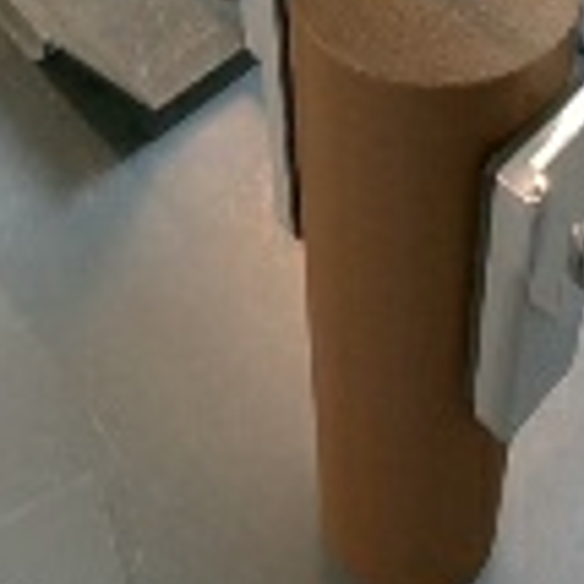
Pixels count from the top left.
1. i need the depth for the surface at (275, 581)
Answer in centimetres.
18.2 cm.
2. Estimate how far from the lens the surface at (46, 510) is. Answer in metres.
0.196 m.
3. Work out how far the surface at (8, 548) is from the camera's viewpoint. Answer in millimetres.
191 mm.
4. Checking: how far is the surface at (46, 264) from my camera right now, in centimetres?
23.5 cm.
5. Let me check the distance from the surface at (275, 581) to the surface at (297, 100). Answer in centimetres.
8.7 cm.
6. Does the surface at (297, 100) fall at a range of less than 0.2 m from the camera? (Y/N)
Y.
